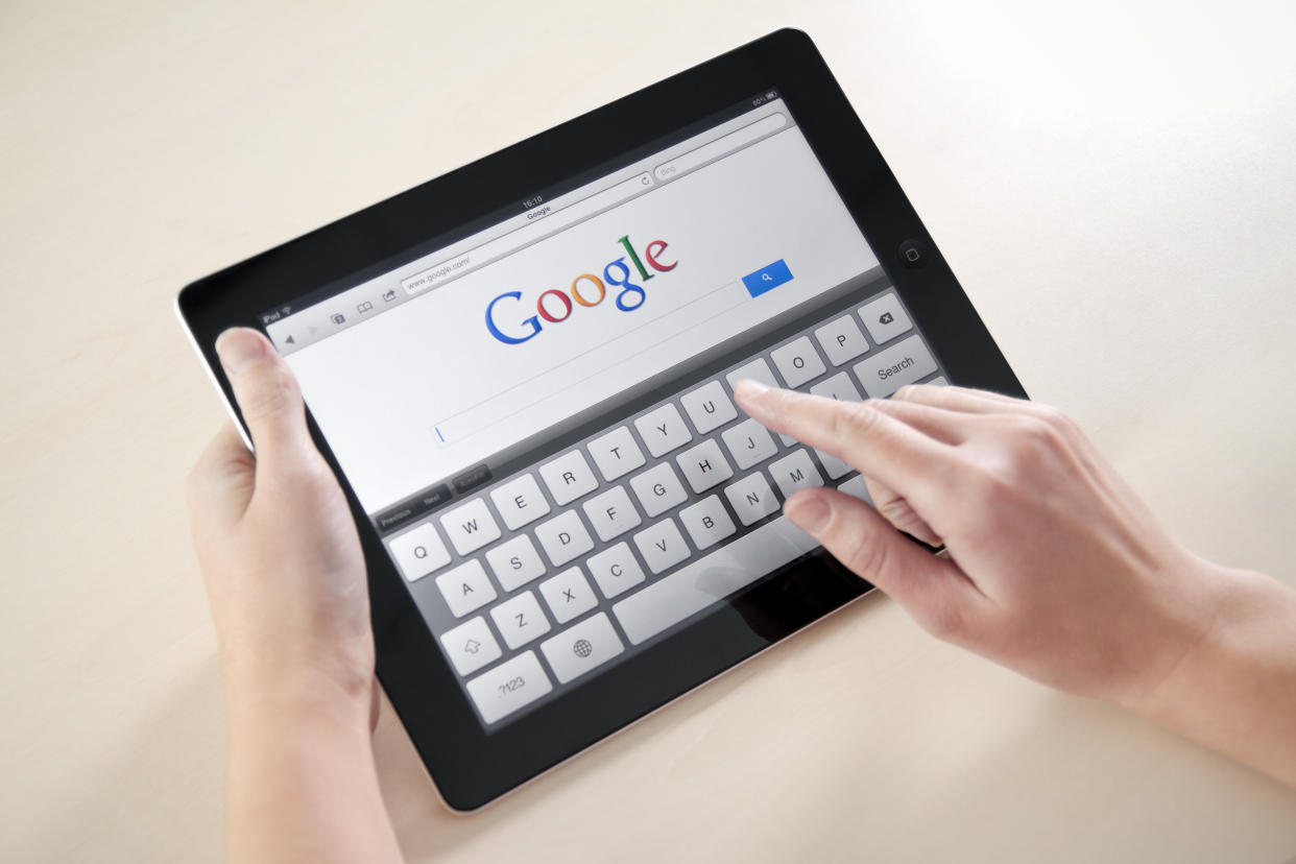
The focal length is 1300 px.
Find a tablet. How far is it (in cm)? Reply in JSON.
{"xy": [600, 399], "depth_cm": 44.1}
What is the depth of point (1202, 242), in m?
0.520
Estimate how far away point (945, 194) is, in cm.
52.2
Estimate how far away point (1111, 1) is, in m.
0.559
